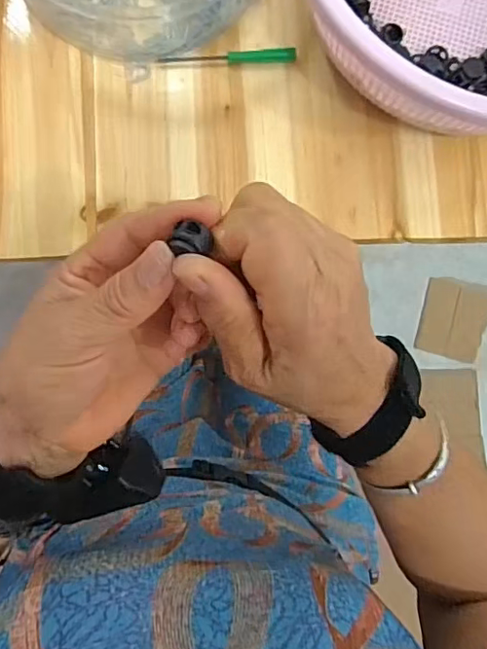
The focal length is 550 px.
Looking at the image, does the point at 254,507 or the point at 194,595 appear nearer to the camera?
the point at 194,595

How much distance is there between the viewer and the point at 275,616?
0.855ft

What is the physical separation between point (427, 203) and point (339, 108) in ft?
0.310

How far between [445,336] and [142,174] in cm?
99.5

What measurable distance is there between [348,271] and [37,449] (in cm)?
16.4

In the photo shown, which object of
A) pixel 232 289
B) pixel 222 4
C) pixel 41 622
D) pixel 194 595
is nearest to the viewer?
pixel 232 289

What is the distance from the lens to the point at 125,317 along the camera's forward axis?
218 millimetres

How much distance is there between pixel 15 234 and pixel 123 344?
0.537 ft

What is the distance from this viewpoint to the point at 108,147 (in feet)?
1.272

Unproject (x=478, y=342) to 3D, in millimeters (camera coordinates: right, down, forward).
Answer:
(526, 41, 1225)

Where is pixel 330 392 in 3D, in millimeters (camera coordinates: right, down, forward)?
(39, 30, 245)

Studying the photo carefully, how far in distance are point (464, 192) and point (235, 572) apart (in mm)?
303

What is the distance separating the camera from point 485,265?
1.211 metres

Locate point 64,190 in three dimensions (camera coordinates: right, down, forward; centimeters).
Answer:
(-12.6, -9.4, 38.3)

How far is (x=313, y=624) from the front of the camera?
25.7 centimetres

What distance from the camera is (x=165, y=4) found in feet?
1.292

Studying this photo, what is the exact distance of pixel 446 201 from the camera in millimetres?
399

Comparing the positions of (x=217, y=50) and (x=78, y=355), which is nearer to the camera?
(x=78, y=355)

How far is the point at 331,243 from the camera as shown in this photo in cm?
22.4

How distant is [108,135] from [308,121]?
0.144 metres

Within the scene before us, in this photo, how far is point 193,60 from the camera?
395 mm

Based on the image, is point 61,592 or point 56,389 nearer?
point 56,389

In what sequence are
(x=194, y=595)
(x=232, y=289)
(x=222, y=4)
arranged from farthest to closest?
1. (x=222, y=4)
2. (x=194, y=595)
3. (x=232, y=289)
